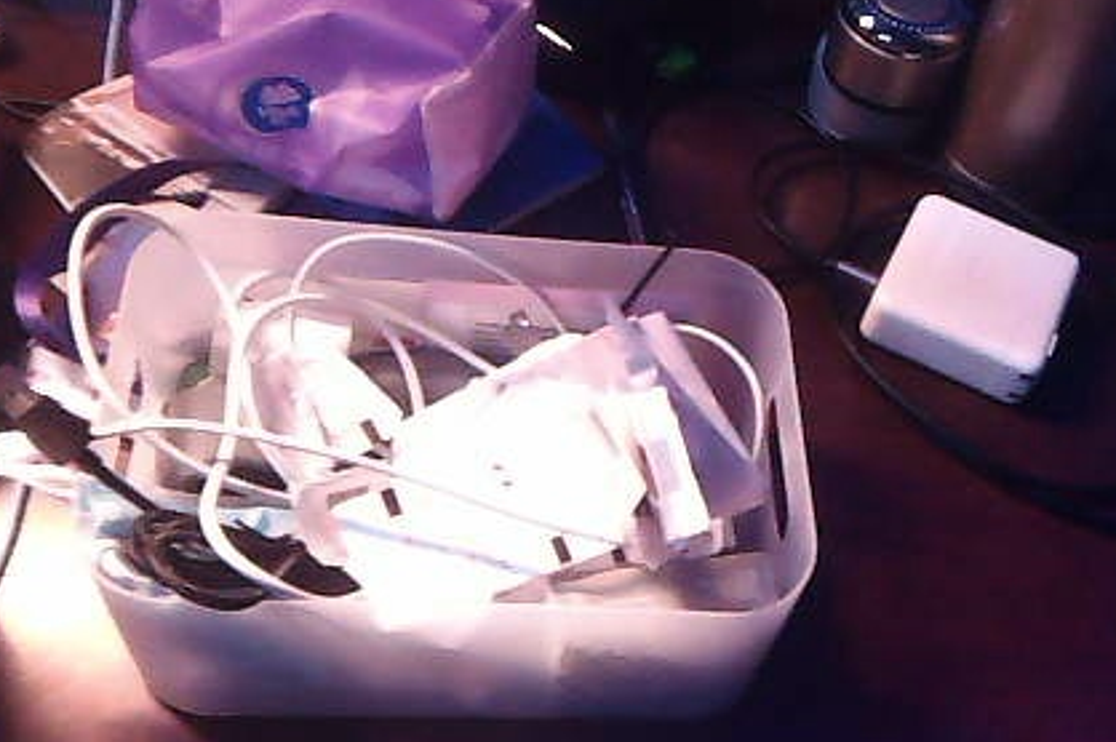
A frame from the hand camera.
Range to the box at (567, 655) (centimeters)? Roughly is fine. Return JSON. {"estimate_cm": 39}
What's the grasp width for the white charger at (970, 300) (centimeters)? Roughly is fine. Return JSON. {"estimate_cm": 8}
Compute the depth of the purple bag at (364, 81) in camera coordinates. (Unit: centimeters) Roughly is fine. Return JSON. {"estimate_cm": 47}
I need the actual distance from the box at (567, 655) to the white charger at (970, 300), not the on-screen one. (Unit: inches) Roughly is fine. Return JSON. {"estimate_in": 10}
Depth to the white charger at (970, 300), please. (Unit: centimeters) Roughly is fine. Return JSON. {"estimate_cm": 53}
